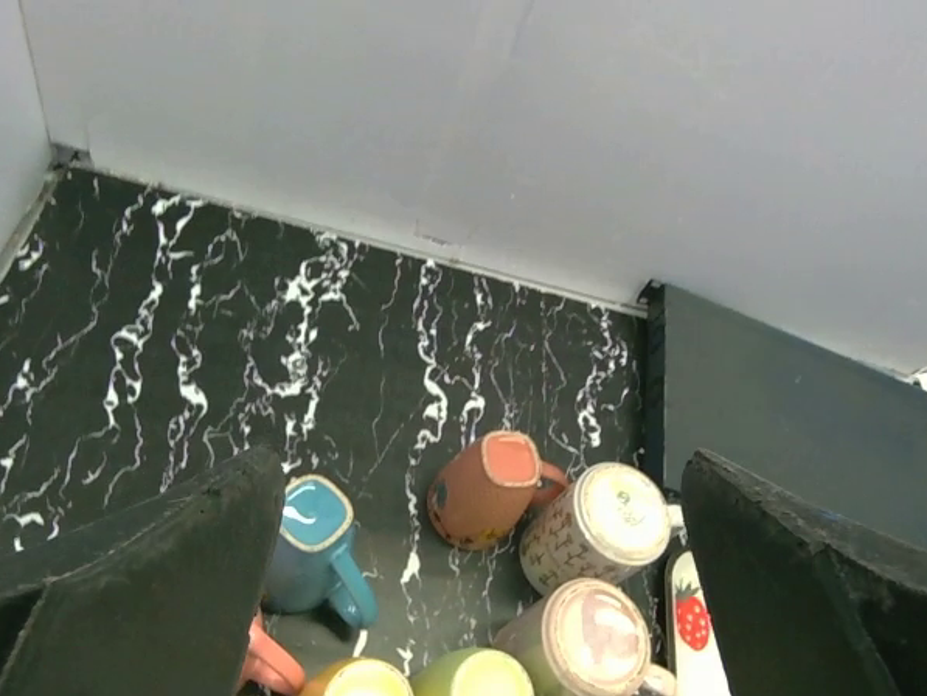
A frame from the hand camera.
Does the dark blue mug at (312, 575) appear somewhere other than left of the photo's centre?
no
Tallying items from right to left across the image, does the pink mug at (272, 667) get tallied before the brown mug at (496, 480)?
no
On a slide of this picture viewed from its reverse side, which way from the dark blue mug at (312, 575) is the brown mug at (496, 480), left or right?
left
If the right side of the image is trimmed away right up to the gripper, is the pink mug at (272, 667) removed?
no
